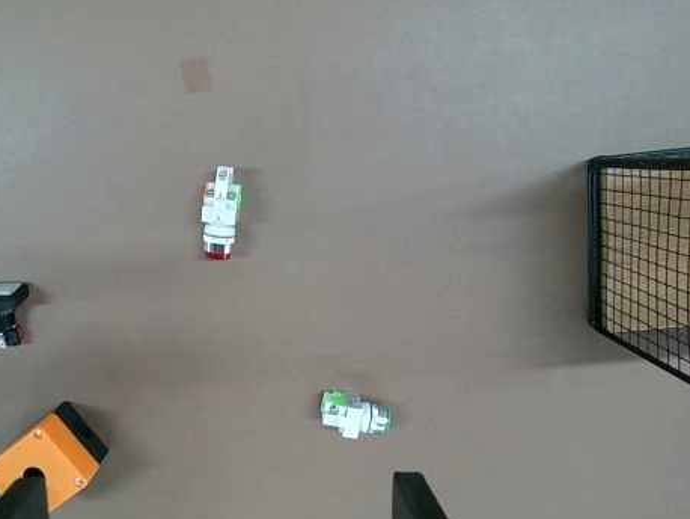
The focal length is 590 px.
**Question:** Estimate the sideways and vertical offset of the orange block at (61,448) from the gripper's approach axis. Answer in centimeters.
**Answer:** Go 17.4 cm left and 13.7 cm down.

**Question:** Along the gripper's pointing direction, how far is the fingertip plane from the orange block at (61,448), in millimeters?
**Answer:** 361 mm more.

